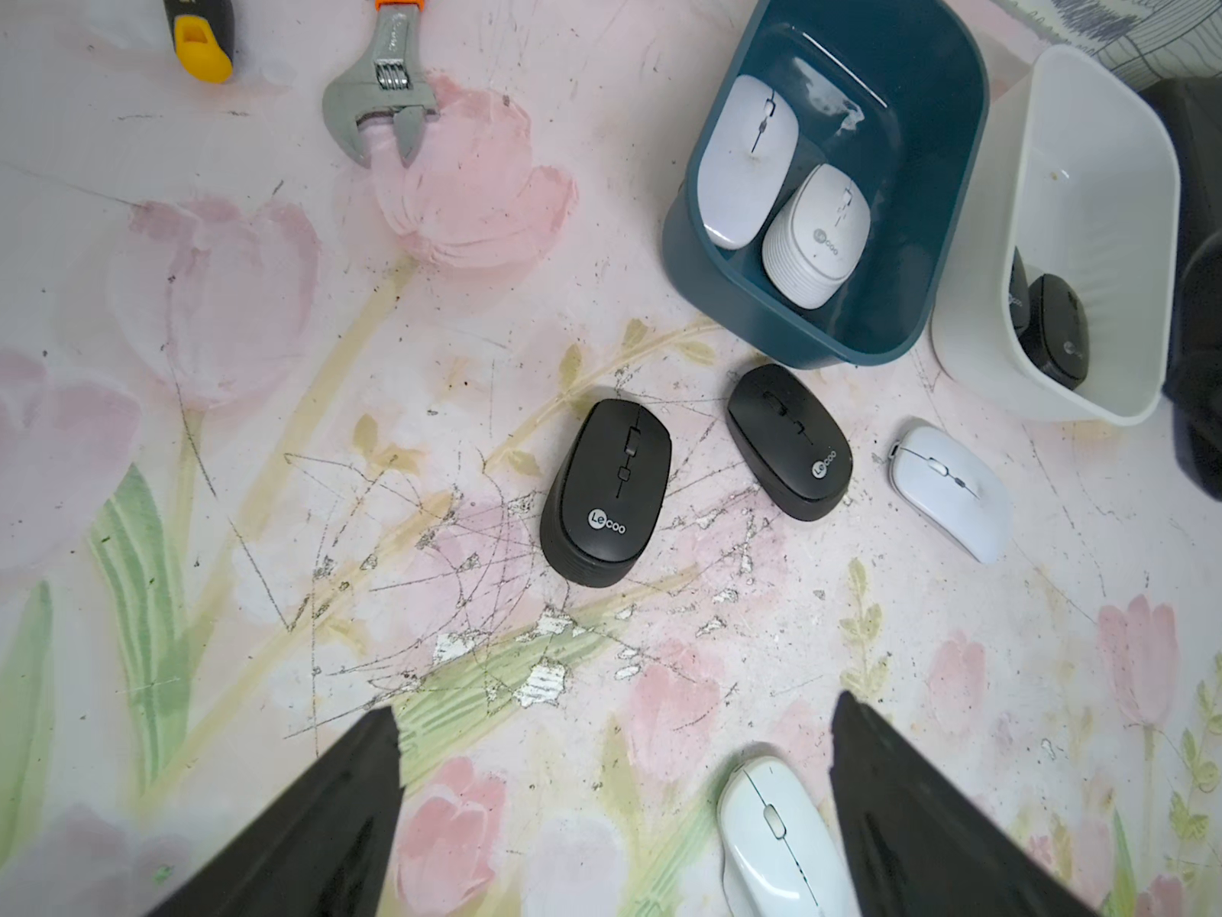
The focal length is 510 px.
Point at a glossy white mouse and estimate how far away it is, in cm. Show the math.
Pixel: (753, 138)
Opposite edges: (705, 150), (783, 180)
Apparent span = √((783 − 705)² + (180 − 150)²) = 84 px
Physical span ≈ 5.3 cm
Depth = focal length × physical span ÷ apparent span = 510 × 5.3 ÷ 84 = 32.2 cm
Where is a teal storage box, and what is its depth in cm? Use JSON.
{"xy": [875, 68], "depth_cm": 37.1}
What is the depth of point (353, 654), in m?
0.252
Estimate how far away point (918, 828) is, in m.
0.074
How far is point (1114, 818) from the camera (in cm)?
40.3
